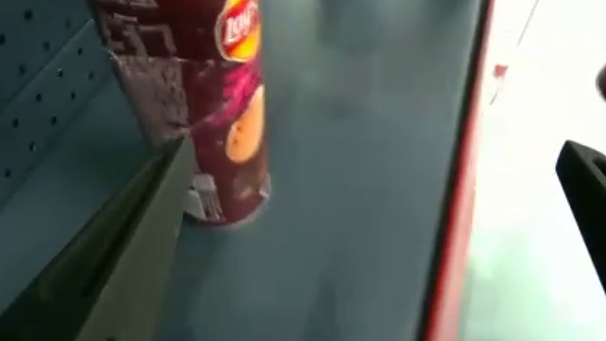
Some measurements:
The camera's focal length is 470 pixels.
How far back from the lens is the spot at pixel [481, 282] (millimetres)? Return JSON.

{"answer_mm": 1290}

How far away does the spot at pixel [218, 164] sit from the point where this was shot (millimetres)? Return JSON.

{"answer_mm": 269}

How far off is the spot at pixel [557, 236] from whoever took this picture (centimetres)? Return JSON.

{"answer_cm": 138}

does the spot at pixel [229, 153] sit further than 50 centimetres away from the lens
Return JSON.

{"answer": false}

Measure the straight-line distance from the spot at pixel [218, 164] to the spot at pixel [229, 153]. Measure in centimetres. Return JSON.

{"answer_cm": 1}

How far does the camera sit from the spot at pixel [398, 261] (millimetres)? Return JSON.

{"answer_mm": 301}

